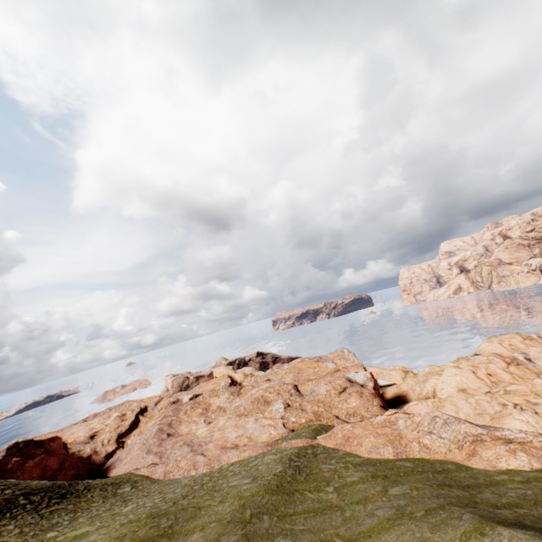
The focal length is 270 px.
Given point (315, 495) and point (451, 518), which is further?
point (315, 495)

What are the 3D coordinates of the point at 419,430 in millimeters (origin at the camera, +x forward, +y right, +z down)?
(21531, 11809, 12683)

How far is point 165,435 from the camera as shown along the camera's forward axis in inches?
1654

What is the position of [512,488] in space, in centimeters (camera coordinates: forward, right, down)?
(1282, 1144, 1028)

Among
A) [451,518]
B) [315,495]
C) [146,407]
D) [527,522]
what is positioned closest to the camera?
[527,522]

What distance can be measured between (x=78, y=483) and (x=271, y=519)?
81.5 feet

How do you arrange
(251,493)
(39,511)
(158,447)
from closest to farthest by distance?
(251,493) → (39,511) → (158,447)

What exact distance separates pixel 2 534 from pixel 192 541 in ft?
51.8

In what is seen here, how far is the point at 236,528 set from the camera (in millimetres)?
13477

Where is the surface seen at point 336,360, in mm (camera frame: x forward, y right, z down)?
(77438, 18754, 25530)

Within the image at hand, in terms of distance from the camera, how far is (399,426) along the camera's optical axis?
2373cm

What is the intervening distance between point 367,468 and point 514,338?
4974cm

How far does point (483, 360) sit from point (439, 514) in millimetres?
30397

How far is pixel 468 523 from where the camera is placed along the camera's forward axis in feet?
29.0

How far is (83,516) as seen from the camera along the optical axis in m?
21.1

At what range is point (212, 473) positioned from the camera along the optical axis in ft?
84.2

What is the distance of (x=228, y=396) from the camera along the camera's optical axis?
183ft

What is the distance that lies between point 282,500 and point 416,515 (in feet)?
26.4

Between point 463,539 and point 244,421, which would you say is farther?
point 244,421

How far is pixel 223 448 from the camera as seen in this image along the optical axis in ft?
104

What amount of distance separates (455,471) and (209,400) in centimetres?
4879

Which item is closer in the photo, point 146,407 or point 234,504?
point 234,504

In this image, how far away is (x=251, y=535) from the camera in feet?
41.7
